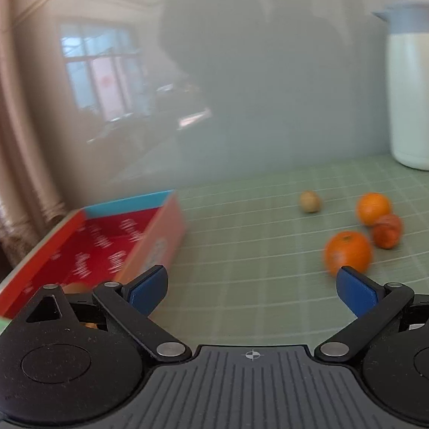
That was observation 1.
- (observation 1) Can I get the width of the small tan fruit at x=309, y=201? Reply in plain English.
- It's about 29 mm across.
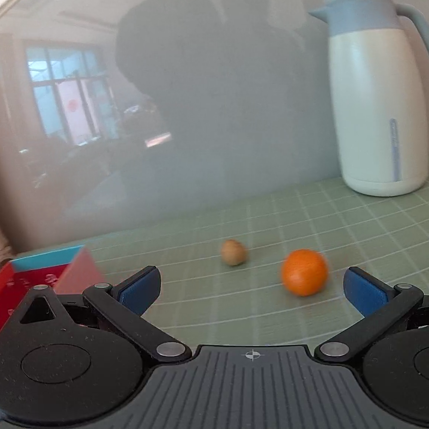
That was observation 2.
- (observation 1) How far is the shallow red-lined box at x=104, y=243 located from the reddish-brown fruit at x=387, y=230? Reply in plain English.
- I'd say 378 mm.
